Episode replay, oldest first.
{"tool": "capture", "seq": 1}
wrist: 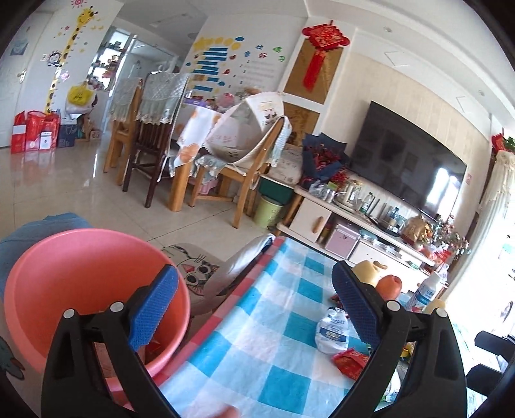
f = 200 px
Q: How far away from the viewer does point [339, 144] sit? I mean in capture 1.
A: 1531mm
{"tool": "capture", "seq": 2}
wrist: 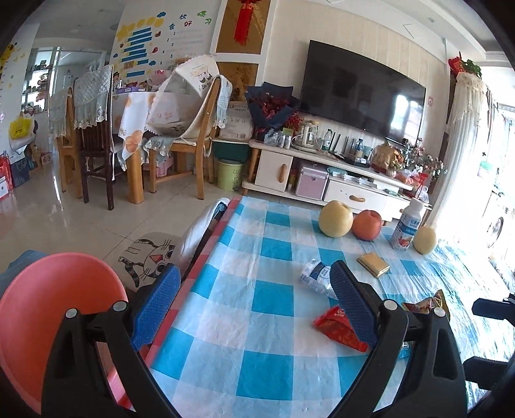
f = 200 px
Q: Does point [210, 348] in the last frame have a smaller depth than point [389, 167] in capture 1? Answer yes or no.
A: Yes
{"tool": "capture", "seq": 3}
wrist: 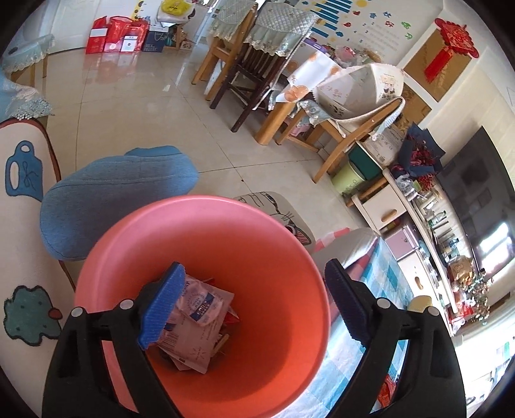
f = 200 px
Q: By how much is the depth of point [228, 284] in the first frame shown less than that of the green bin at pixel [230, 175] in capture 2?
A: 1251mm
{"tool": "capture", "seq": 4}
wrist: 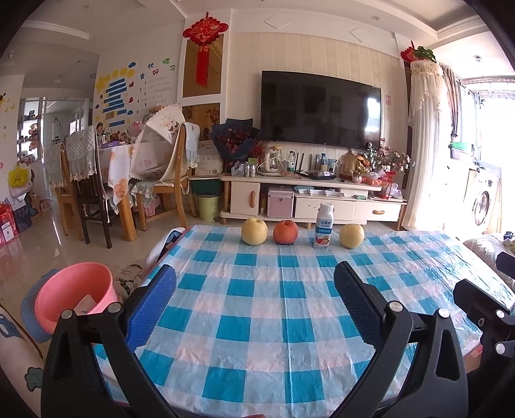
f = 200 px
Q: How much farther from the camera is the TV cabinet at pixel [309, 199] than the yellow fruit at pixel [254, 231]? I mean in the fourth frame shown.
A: 1051mm
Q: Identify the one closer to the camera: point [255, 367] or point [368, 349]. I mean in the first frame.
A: Point [255, 367]
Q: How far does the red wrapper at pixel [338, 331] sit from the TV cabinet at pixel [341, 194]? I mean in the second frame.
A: 1397mm
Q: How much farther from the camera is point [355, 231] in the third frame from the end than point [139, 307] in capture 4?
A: 355mm
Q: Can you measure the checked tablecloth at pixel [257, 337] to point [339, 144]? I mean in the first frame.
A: 1672mm
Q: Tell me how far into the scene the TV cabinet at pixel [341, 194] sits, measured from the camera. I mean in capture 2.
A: 1433mm
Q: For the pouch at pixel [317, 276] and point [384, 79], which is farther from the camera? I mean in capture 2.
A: Point [384, 79]
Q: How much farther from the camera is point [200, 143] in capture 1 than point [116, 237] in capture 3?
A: 1120mm
